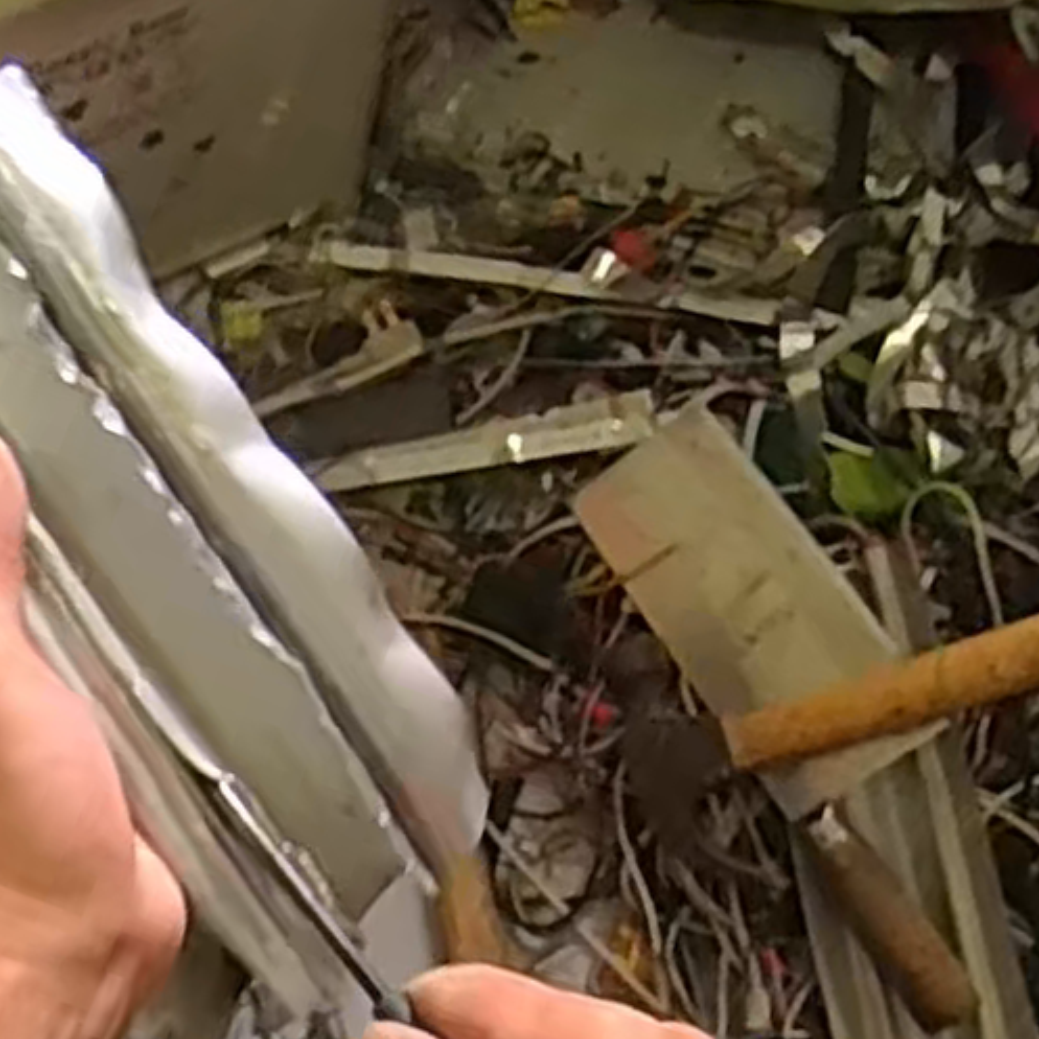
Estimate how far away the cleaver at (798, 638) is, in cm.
76.2
